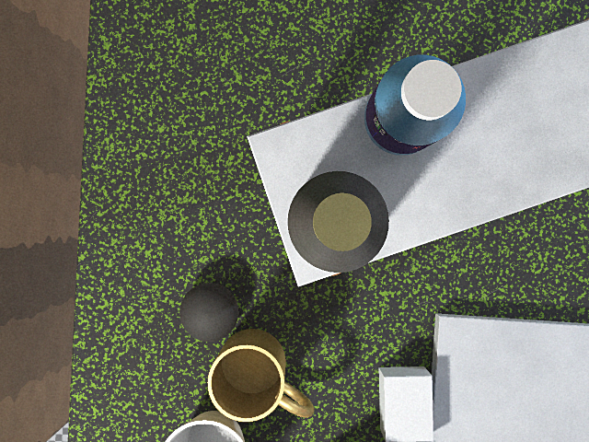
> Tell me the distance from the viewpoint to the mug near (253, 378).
Around 87.0 cm
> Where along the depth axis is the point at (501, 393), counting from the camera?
Around 84.8 cm
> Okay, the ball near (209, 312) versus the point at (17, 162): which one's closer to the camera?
The ball near (209, 312)
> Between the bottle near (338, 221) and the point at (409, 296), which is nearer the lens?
The bottle near (338, 221)
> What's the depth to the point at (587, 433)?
Around 84.8 cm
